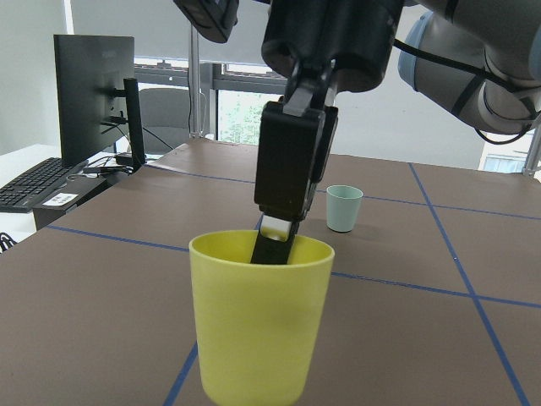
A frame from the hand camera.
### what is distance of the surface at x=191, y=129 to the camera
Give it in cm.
Approx. 143.6 centimetres.

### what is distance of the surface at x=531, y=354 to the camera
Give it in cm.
Approx. 53.4 centimetres.

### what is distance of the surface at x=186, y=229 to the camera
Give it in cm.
Approx. 79.7 centimetres.

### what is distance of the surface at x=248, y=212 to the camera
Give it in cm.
Approx. 89.2 centimetres.

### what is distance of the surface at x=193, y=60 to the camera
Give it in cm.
Approx. 135.3 centimetres.

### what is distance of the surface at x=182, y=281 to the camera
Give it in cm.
Approx. 63.1 centimetres.

